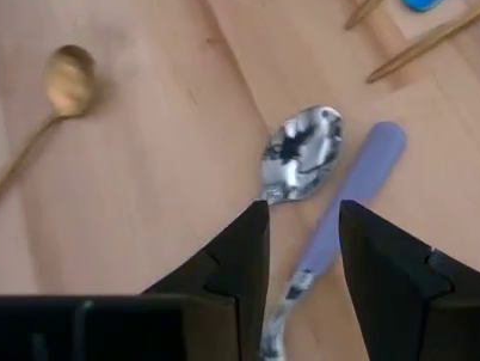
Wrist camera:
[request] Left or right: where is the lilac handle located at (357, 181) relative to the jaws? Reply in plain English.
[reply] With respect to the fingers, the lilac handle located at (357, 181) is located on the right.
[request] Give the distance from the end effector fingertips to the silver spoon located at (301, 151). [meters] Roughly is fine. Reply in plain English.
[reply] Straight-line range from the fingertips to the silver spoon located at (301, 151): 0.08 meters.
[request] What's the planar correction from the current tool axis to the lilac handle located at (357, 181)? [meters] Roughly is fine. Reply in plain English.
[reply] In the gripper frame, pointing the fingers straight at the lilac handle located at (357, 181) calls for a shift of 0.03 meters to the right and 0.03 meters down.
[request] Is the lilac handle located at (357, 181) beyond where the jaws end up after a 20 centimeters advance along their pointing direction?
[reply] no
